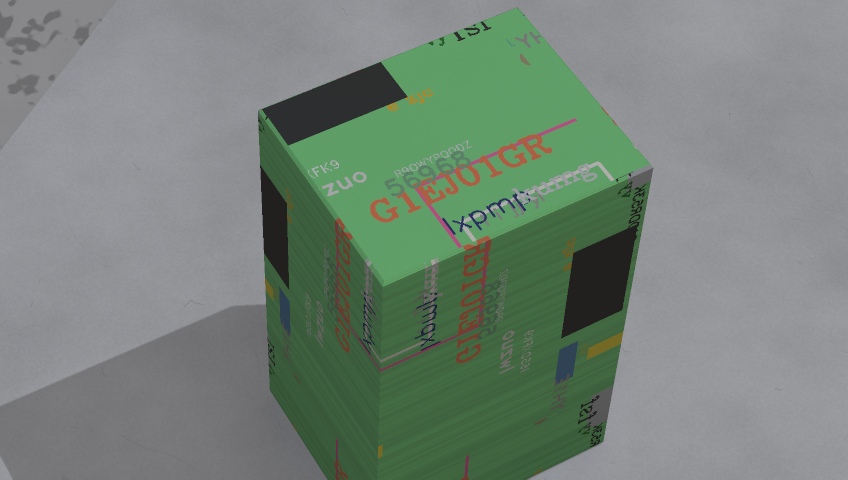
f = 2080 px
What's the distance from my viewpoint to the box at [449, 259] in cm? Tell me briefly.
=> Somewhere near 47.6 cm.
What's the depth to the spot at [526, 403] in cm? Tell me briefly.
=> 54.6 cm or so.
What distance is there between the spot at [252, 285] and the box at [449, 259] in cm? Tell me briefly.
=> Just about 15.4 cm.
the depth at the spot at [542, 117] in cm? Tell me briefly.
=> That's 50.2 cm.
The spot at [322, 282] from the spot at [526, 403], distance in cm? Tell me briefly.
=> That's roughly 7.2 cm.
